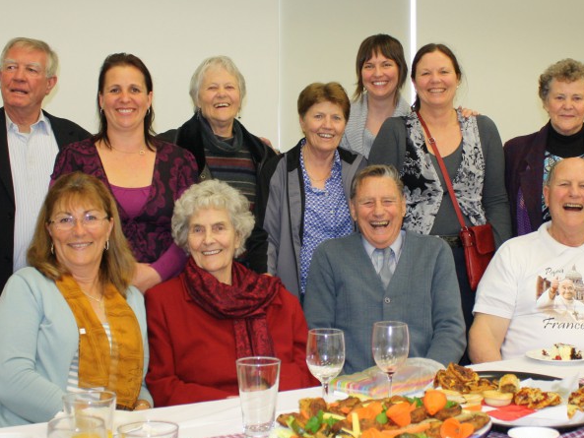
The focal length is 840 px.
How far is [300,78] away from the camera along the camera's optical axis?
5271 mm

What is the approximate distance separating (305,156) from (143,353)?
1.26 m

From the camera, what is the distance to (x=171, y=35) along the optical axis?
16.0ft

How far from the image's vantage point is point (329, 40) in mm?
5360

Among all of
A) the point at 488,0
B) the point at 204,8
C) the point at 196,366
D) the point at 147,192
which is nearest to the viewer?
the point at 196,366

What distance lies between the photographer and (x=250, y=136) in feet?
11.7

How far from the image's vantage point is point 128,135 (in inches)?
123

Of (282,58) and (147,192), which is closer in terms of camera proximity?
(147,192)

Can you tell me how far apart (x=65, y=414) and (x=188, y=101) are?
3805 mm

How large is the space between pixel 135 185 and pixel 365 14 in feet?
9.73

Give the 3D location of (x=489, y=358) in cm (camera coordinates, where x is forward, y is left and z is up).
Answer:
(267, -63, -45)

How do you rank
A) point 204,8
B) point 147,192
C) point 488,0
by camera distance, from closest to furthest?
point 147,192
point 204,8
point 488,0

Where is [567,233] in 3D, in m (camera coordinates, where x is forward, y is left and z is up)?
(2.76, -0.92, -0.05)

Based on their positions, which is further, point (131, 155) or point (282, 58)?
point (282, 58)

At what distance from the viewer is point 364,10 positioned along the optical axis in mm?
5525

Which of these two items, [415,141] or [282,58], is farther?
[282,58]

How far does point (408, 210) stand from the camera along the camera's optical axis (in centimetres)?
336

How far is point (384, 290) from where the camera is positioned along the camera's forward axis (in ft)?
9.18

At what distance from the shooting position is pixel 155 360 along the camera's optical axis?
2.48 m

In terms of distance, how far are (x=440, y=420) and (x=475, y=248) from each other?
173 cm

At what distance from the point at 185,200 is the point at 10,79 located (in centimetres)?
106

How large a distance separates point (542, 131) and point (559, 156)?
0.48ft

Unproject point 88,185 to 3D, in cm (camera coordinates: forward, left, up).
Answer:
(250, 60, 10)
